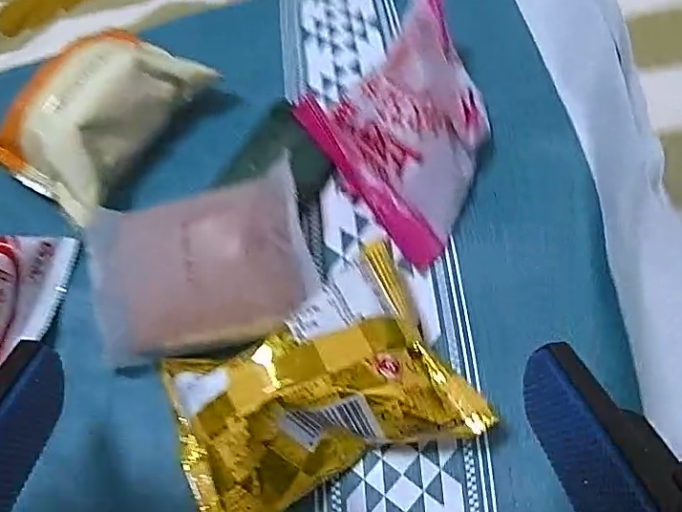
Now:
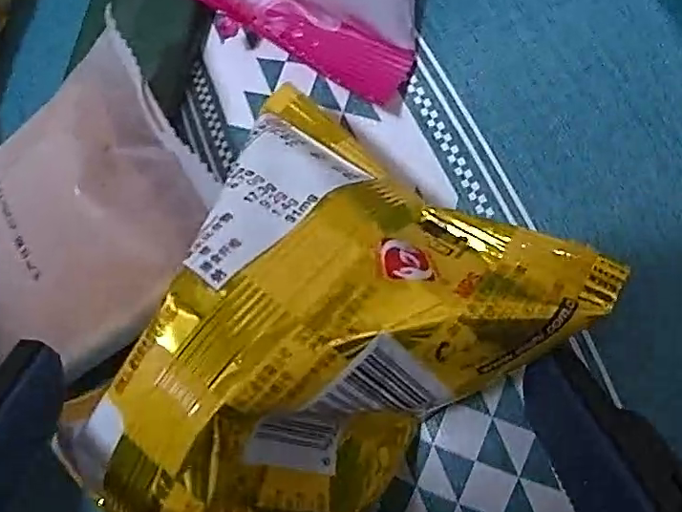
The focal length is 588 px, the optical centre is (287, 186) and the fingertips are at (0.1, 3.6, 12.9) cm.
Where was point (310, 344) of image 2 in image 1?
[328, 385]
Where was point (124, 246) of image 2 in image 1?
[255, 293]
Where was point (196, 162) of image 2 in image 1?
[309, 262]
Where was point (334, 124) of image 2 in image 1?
[392, 274]
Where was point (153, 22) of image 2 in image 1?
[299, 164]
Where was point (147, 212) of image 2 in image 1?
[274, 280]
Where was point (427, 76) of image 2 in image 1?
[448, 262]
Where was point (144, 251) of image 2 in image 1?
[266, 300]
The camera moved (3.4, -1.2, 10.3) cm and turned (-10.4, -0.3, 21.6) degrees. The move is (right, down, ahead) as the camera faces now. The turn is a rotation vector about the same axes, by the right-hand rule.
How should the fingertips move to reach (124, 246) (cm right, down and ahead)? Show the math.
In image 1: (255, 293)
Lens distortion: small
With the camera's turn undone = (255, 293) rotated by (10.4, 0.3, -21.6) degrees = (280, 191)
Disparity in x = 280 - 124 = 156 px
Pixels from centre = 280 - 287 = -7 px
Depth = (focal length * move right - pixels from centre * move ahead) / disparity = (588 * 3.4 - (-7) * 10.3) / 156 = (1999.2 - (-72.1)) / 156 = 2071.3 / 156 = 13.3 cm
Right of the camera = (x - centre x) * depth / focal length = (124 - 287) * 13.3 / 588 = -3.7 cm
Down from the camera = (y - centre y) * depth / focal length = (246 - 186) * 13.3 / 588 = 1.4 cm
Offset = (right, down, depth) - fingertips = (-3.7, 1.4, 13.3) - (0.1, 3.6, 12.9) = (-3.8, -2.2, 0.4) cm
Between the fingers? no
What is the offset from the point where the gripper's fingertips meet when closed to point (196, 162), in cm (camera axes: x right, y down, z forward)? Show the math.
In image 1: (309, 262)
Lens distortion: small
With the camera's turn undone = (309, 262) rotated by (10.4, 0.3, -21.6) degrees = (318, 143)
Disparity in x = 318 - 196 = 122 px
Pixels from centre = 318 - 287 = 31 px
Depth = (focal length * move right - pixels from centre * move ahead) / disparity = (588 * 3.4 - 31 * 10.3) / 122 = (1999.2 - 319.3) / 122 = 1679.9 / 122 = 13.8 cm
Right of the camera = (x - centre x) * depth / focal length = (196 - 287) * 13.8 / 588 = -2.1 cm
Down from the camera = (y - centre y) * depth / focal length = (162 - 186) * 13.8 / 588 = -0.6 cm
Offset = (right, down, depth) - fingertips = (-2.1, -0.6, 13.8) - (0.1, 3.6, 12.9) = (-2.2, -4.2, 0.9) cm
Between the fingers? no
